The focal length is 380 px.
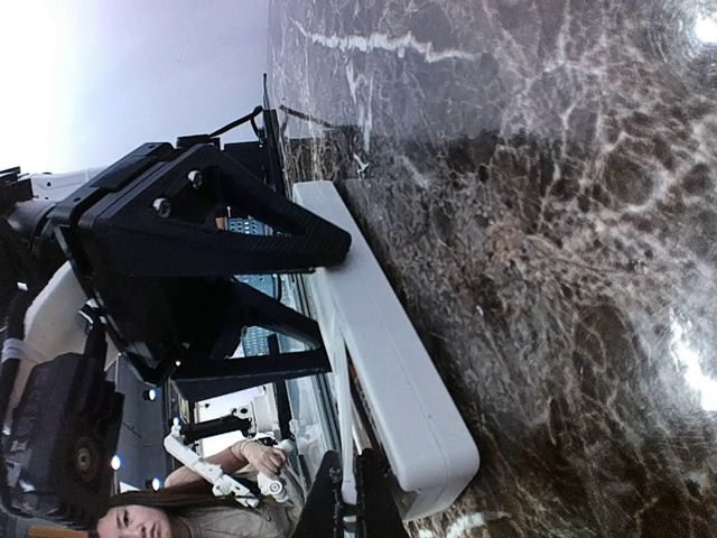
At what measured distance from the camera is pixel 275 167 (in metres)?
0.443

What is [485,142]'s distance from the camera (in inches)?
2.66

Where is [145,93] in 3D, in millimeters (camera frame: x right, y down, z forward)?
(-350, -304, 551)

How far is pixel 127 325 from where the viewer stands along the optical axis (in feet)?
0.431

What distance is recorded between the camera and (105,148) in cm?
59.6

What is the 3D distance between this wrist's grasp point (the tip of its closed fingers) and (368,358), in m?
0.030

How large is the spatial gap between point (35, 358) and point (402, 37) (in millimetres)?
154

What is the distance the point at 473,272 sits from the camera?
78mm

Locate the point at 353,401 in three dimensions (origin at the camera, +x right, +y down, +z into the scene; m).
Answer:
(0.002, 0.036, 0.101)

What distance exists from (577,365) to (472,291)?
0.032 metres

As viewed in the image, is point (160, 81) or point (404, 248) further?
point (160, 81)

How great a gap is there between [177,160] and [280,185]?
0.976 ft

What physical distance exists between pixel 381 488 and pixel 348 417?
30 millimetres

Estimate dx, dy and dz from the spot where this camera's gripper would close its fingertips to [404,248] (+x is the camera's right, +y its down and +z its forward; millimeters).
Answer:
(17, -58, 19)

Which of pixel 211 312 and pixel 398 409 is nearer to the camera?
pixel 398 409

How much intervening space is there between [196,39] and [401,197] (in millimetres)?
595

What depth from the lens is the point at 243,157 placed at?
1.529 feet

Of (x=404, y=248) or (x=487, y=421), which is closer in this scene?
(x=487, y=421)

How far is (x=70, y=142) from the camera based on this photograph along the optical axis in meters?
0.563

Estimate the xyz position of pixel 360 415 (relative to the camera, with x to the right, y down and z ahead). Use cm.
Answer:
(0.3, 3.9, 9.8)

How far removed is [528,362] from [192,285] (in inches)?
5.82

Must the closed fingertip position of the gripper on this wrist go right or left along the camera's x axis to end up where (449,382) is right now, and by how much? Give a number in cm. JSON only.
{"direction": "right", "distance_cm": 2.6}

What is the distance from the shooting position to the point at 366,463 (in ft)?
0.269

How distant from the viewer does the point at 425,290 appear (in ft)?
0.334

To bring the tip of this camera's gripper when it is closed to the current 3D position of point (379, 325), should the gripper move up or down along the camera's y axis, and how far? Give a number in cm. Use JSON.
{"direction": "up", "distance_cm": 3.7}

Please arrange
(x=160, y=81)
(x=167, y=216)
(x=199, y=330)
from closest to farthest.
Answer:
(x=167, y=216) → (x=199, y=330) → (x=160, y=81)

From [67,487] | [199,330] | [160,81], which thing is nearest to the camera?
[67,487]
